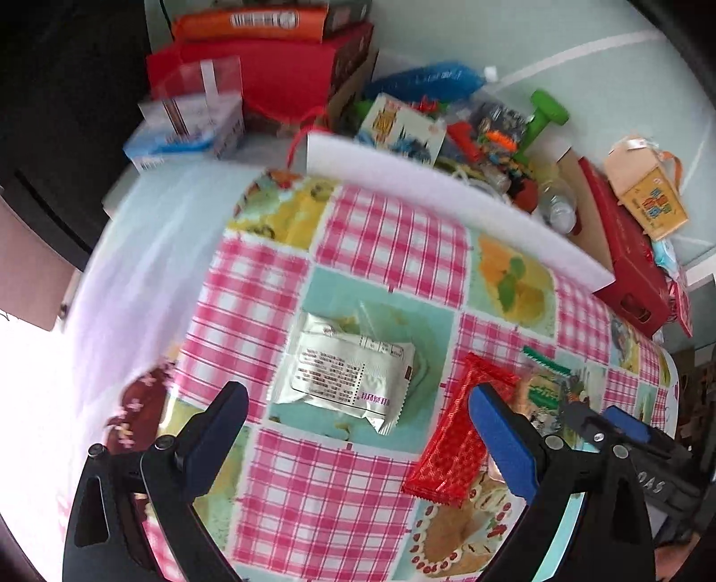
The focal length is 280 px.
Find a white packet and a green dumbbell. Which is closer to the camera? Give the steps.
White packet: pixel (359, 376), depth ~ 17.0 cm
Green dumbbell: pixel (548, 110), depth ~ 27.1 cm
Depths: 17.0 < 27.1
Answer: white packet
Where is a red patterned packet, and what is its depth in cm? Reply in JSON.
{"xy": [451, 461], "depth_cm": 17.3}
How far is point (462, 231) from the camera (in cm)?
24.2
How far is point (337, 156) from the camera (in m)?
0.23
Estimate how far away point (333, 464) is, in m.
0.17
